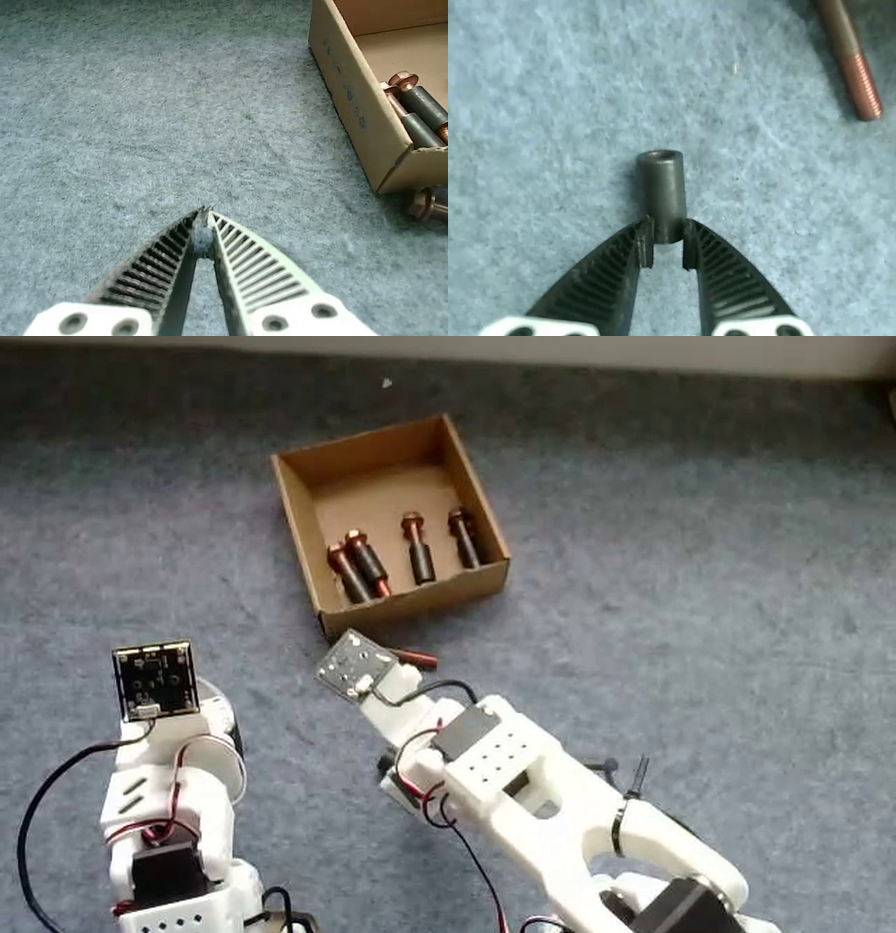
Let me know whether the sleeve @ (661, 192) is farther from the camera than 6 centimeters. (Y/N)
Y
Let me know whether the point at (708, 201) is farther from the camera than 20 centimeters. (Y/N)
N
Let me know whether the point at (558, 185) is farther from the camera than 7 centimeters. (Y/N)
Y
